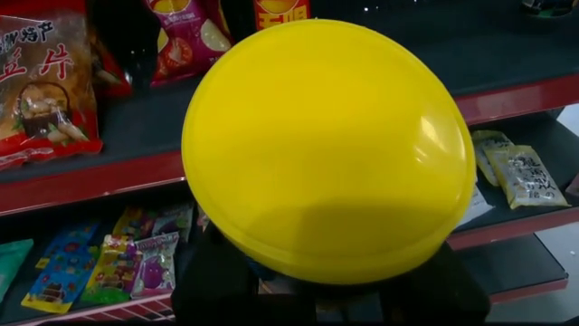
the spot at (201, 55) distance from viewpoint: 471 mm
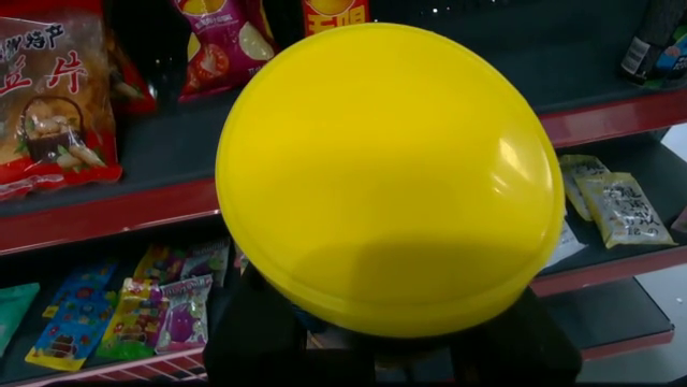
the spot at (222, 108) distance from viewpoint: 468 mm
